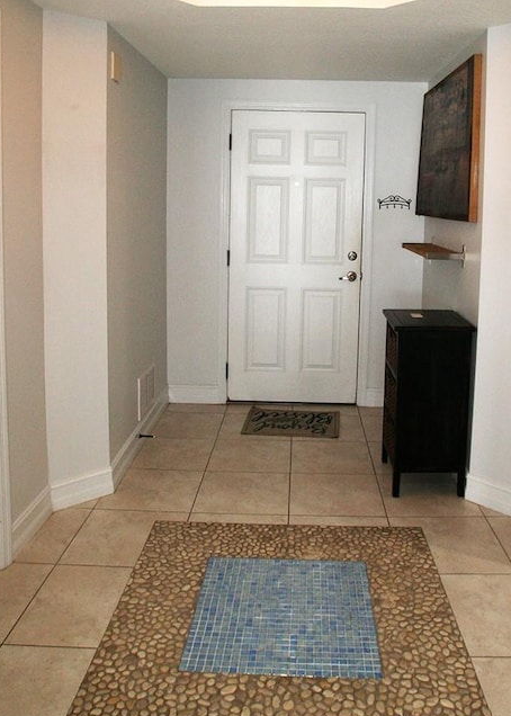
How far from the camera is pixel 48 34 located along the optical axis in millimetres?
2965

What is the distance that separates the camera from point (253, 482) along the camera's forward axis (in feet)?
12.1

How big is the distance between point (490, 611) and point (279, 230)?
9.56ft

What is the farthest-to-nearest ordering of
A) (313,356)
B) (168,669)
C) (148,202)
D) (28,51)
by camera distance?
1. (313,356)
2. (148,202)
3. (28,51)
4. (168,669)

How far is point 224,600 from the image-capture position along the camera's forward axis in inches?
104

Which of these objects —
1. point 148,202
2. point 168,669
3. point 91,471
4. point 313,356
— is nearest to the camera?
point 168,669

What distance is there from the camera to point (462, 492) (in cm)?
351

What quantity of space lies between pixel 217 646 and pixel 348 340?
2825 mm

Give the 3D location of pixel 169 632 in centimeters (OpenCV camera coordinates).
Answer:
(-29, 91, 244)

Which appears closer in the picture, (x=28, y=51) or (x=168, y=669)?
(x=168, y=669)

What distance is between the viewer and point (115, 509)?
336cm

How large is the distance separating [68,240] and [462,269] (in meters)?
1.96

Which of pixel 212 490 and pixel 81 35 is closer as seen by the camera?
pixel 81 35

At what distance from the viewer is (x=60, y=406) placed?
10.8 feet

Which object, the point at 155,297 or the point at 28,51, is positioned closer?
the point at 28,51

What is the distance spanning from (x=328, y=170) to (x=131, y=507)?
2.57 meters

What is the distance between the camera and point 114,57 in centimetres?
317

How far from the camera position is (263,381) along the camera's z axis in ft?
16.4

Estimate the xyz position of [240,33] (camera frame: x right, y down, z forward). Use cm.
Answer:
(-7, -155, 325)

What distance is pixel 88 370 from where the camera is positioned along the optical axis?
3.31m

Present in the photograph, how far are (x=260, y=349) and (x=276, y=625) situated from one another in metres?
2.64

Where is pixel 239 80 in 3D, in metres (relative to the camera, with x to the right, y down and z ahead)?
(-0.11, -1.85, 4.57)

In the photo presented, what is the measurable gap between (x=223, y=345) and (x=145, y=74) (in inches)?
73.9
